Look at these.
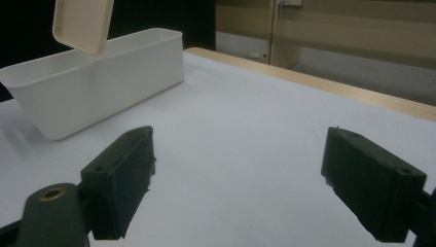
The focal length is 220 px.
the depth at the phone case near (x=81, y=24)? 11.4 inches
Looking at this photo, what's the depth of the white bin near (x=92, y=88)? 12.7 inches
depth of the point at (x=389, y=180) 2.7 inches
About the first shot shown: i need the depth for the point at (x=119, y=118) 14.2 inches
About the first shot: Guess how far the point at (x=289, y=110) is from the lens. 13.9 inches
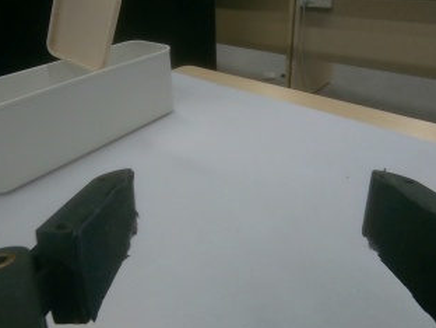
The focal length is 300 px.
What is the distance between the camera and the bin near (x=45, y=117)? 12.7 inches
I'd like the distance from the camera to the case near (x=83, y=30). 14.7 inches
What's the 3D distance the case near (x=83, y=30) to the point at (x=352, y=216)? 14.5 inches
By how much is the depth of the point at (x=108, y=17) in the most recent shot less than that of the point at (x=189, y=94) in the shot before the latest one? 2.3 inches
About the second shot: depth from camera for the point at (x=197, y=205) 11.5 inches
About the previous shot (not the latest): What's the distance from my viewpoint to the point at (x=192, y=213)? 8.7 inches
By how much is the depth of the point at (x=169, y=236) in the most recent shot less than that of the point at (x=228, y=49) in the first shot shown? 77.3 inches
